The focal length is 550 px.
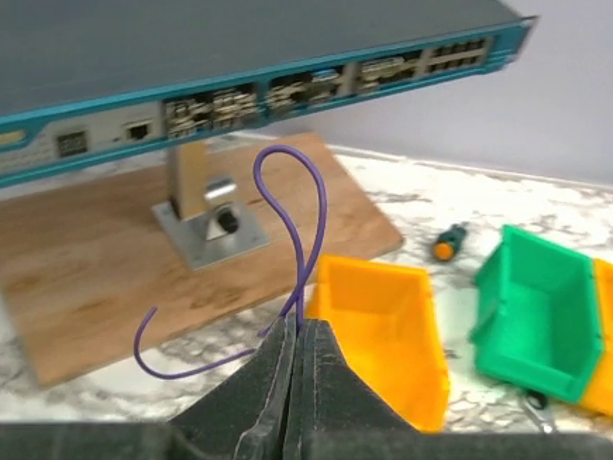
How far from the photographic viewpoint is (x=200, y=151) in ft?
1.699

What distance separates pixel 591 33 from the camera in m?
0.721

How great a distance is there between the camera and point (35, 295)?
52.9 cm

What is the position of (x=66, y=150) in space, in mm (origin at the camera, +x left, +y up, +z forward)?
(127, 42, 301)

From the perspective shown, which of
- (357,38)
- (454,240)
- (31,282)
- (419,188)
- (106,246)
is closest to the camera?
(357,38)

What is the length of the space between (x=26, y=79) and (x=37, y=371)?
291 millimetres

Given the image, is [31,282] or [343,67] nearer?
[343,67]

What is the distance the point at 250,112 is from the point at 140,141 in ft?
0.224

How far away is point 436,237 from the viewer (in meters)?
0.733

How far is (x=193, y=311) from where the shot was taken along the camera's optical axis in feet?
1.832

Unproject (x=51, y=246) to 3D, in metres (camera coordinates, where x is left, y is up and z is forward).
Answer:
(0.259, -0.017, 0.569)

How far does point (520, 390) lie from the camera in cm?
59.7

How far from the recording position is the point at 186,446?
0.126 ft

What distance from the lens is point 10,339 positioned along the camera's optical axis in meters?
0.506

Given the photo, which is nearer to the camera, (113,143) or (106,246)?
(113,143)

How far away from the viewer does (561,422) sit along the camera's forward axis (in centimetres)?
58.0

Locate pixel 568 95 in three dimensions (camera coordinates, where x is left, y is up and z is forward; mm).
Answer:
(-379, 194, 792)

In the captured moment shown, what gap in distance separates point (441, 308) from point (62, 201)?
447mm

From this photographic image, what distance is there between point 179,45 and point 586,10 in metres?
0.589

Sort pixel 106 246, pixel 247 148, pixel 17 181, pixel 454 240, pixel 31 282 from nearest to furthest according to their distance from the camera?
pixel 17 181
pixel 31 282
pixel 106 246
pixel 454 240
pixel 247 148

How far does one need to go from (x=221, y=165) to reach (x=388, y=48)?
37.5 centimetres

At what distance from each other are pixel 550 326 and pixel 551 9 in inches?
15.62

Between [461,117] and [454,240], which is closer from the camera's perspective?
[454,240]
